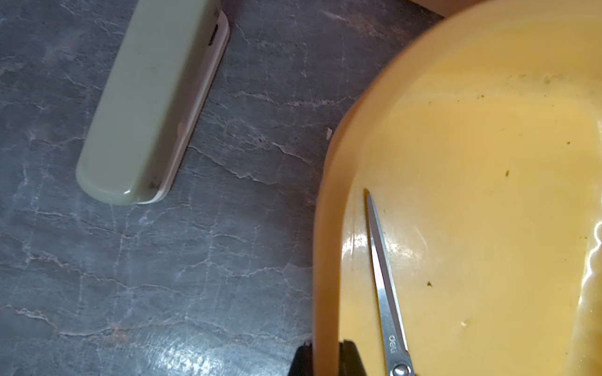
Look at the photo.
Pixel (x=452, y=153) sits 13.3cm from the camera.
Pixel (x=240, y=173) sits 17.9cm from the camera.
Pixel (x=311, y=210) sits 18.0cm from the camera.
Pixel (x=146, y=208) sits 17.8cm from the camera.
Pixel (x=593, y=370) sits 15.4cm from the camera.
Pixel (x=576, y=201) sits 14.1cm from the camera.
